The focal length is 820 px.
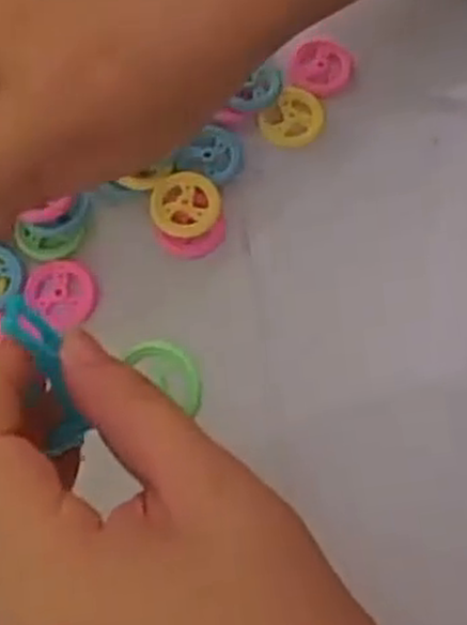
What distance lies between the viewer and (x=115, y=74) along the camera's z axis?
9.68 inches

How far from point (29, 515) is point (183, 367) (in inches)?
2.63

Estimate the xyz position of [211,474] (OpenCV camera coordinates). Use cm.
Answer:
(-0.6, 4.2, 22.9)

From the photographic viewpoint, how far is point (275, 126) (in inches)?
14.46

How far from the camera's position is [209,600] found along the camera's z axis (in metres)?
0.208

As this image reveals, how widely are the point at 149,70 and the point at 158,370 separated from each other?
0.308 feet

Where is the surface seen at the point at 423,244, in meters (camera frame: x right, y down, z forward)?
(0.122, -0.045, 0.530)

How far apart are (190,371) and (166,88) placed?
3.52 inches

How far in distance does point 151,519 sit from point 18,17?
0.150 metres

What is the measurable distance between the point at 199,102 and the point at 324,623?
0.517 feet

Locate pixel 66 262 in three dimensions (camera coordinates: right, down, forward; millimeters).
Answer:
(-70, -22, 346)

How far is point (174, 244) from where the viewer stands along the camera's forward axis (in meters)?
0.349

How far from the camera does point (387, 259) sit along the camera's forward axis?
1.754ft

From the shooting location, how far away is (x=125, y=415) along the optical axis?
0.237m

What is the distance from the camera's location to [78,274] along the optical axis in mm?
345

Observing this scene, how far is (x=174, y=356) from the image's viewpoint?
256 mm

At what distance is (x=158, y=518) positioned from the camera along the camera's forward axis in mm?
222

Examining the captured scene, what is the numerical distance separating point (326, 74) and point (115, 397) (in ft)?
0.687
